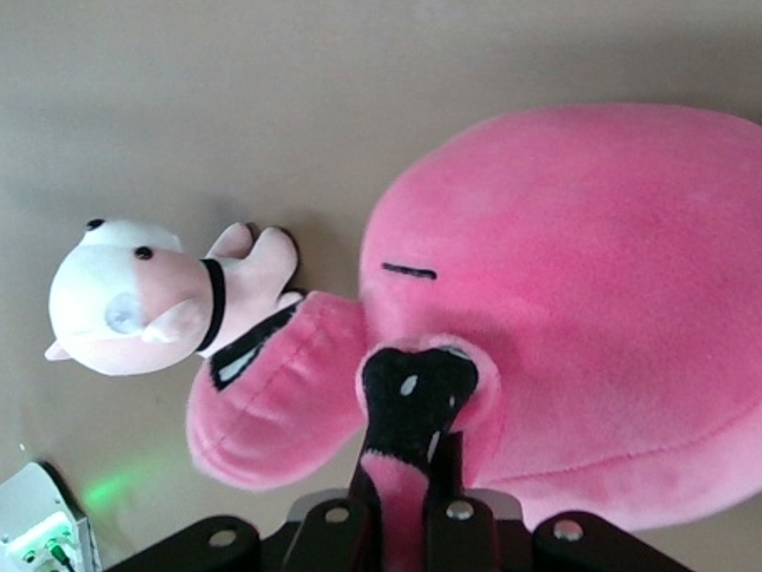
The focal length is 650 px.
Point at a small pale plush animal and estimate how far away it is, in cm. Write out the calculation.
Position in the image: (136, 305)
Edge pixels: (171, 364), (176, 237)
Span in pixels = sqrt((176 - 171)^2 + (364 - 237)^2) = 127 px
Physical span: about 9.1 cm
Distance = focal length * physical span / span in pixels = 650 * 9.1 / 127 = 46.6 cm
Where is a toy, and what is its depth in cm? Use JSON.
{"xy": [662, 290], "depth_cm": 16.7}
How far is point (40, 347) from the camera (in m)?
0.94
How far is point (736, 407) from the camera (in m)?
0.16
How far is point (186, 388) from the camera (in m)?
0.71
